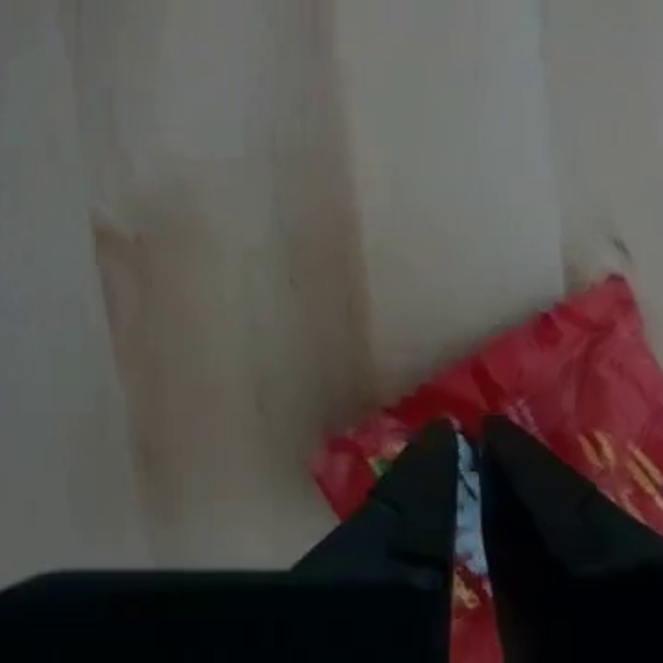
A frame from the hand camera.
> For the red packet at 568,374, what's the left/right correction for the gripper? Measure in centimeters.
2.2 centimeters right
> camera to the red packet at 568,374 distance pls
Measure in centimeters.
11.4 centimeters
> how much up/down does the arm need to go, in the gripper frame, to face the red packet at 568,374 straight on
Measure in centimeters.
0.9 centimeters up
